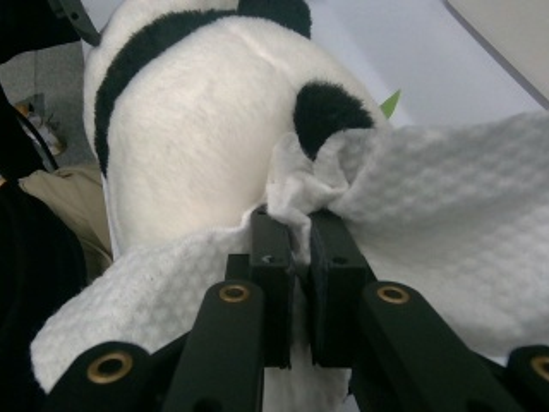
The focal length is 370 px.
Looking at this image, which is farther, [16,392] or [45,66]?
[45,66]

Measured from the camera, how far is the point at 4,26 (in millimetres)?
391

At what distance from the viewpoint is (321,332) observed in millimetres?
78

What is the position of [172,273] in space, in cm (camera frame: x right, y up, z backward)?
(-2.5, -1.7, -9.1)

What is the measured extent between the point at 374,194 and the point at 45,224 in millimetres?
378

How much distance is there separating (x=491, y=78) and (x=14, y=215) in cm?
43.4

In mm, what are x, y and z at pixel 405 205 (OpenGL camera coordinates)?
(31, 0, -92)

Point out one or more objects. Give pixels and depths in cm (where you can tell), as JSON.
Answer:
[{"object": "panda", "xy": [191, 121]}, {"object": "wipe", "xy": [476, 225], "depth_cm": 9.3}]

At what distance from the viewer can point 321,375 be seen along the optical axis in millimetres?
88

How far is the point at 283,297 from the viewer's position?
0.251ft

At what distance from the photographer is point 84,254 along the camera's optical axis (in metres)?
0.39

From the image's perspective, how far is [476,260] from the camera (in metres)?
0.10

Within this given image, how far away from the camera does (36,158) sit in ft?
1.91

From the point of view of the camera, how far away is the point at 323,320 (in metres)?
0.08

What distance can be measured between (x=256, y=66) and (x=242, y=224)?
0.249 ft

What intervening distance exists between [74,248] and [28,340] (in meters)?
0.11

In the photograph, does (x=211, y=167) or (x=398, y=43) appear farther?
(x=398, y=43)

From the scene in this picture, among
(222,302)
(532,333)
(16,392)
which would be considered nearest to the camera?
(222,302)
